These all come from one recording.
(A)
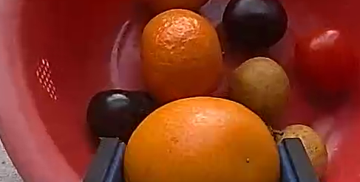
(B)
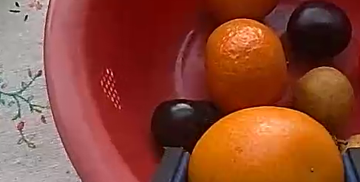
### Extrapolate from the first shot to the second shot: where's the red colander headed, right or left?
right

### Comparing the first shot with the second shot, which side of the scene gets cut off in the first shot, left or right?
left

